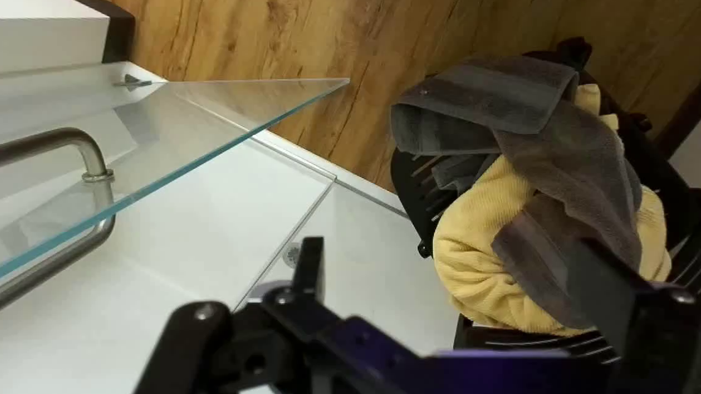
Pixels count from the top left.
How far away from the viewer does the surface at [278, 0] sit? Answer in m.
1.431

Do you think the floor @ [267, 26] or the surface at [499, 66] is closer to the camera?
surface at [499, 66]

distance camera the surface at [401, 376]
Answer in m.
0.081

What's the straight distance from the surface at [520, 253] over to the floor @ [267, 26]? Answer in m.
1.095

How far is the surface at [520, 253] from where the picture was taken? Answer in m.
0.841

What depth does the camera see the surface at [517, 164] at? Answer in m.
0.822

